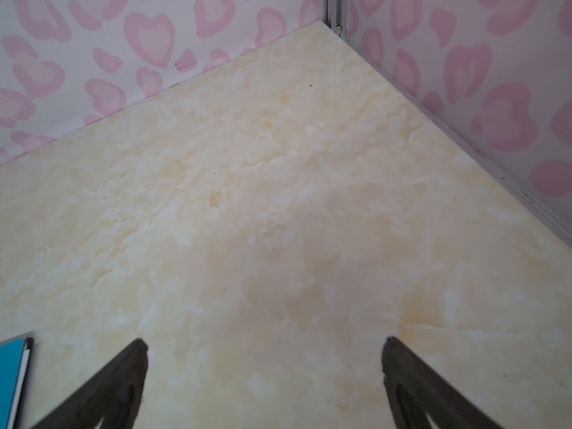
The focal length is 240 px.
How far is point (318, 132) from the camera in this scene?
283mm

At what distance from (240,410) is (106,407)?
129 mm

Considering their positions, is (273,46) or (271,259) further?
(273,46)

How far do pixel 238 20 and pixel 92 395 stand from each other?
0.47 metres

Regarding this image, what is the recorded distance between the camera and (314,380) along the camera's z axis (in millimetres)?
171

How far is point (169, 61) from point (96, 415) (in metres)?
0.46

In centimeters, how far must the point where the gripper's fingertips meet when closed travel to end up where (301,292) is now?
10.9

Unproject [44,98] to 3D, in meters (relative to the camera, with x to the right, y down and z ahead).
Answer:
(-0.387, -0.174, 0.348)

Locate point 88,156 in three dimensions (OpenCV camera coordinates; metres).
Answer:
(-0.294, -0.081, 0.329)

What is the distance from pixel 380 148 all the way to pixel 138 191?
0.28m

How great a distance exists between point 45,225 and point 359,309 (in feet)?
1.23

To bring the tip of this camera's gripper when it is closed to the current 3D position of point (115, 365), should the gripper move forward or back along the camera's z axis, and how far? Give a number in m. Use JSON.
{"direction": "back", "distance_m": 0.022}

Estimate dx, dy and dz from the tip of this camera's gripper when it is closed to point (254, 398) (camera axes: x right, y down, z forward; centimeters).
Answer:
(-1.3, 7.2, 7.6)

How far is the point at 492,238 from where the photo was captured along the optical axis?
0.20 meters

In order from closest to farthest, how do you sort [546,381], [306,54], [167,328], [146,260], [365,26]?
[546,381] < [167,328] < [146,260] < [306,54] < [365,26]

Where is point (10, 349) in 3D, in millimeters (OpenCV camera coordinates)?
(-258, 118, 199)

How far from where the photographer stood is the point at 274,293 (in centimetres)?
20.2

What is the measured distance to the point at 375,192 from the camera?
9.25 inches

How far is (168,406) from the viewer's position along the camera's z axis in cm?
17.2

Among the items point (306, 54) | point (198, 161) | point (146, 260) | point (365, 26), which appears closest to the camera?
point (146, 260)

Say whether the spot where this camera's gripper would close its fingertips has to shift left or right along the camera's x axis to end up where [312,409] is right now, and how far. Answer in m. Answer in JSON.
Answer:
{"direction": "right", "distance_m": 0.028}

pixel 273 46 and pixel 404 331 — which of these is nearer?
pixel 404 331

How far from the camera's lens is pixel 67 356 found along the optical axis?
0.20m

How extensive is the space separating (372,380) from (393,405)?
9.0 cm

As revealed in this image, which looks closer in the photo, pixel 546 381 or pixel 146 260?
pixel 546 381

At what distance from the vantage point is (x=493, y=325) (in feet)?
0.57

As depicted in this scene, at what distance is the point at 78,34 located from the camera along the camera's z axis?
31.4 cm
